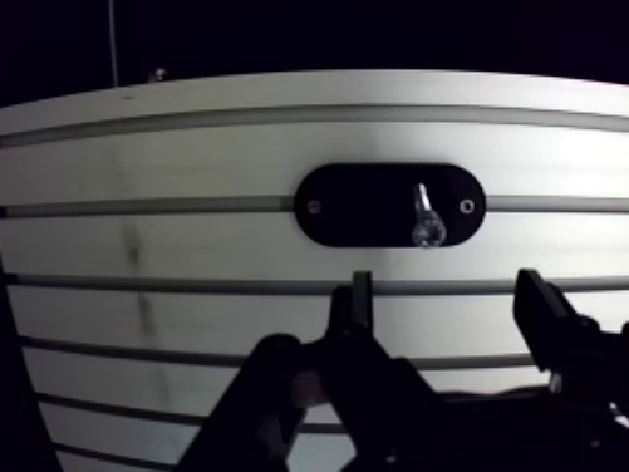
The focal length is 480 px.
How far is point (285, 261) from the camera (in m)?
0.276
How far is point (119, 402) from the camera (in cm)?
30.4
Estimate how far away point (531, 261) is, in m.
0.273
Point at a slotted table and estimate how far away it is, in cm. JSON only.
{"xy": [209, 251], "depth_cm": 27.6}
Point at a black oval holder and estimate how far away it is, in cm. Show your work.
Pixel: (389, 205)
Edge pixels: (293, 205), (486, 205)
Size in pixels = 486 − 293 = 193 px
True size ≈ 10.5 cm
Distance from the camera = focal length × true size / size in pixels = 480 × 10.5 / 193 = 26.1 cm
